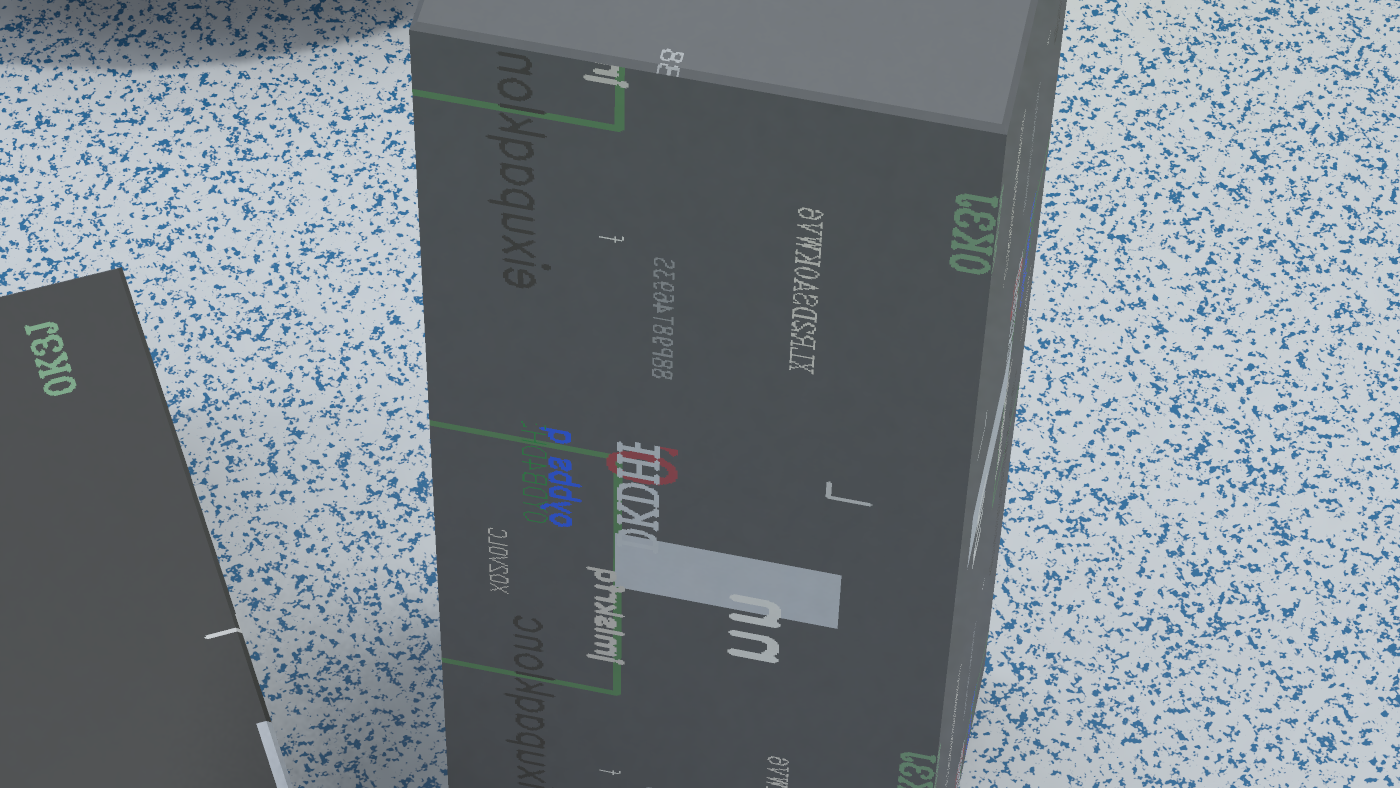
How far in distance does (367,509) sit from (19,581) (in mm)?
77

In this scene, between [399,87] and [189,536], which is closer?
[189,536]

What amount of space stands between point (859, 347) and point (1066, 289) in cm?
22.4

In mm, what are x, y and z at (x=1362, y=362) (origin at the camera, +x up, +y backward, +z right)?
(5, -760, 114)

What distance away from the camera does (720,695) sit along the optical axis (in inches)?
24.32

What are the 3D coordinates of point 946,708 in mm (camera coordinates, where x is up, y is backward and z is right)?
(-44, -618, 35)

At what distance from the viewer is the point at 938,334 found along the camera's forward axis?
1.784 feet

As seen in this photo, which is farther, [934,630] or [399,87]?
[399,87]

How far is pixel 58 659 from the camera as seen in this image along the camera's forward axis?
0.67 m

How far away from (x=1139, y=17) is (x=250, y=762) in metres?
0.24

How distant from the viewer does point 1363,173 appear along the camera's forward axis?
2.577 feet

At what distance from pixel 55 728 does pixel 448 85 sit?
175 millimetres

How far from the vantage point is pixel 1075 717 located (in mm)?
715

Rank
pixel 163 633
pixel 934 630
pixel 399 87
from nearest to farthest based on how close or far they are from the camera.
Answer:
pixel 934 630, pixel 163 633, pixel 399 87

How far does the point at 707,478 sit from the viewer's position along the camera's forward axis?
578 mm

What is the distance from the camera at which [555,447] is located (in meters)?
0.58

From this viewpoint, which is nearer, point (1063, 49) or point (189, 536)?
point (189, 536)

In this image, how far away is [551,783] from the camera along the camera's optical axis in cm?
64.6

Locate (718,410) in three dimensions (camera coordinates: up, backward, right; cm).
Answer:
(-0.2, -56.6, 0.2)

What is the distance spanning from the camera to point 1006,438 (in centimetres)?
64.9

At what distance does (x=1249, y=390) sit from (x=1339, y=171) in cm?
5.3

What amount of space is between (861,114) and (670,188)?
0.098 feet

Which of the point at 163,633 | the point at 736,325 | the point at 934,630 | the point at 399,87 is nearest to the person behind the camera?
the point at 736,325
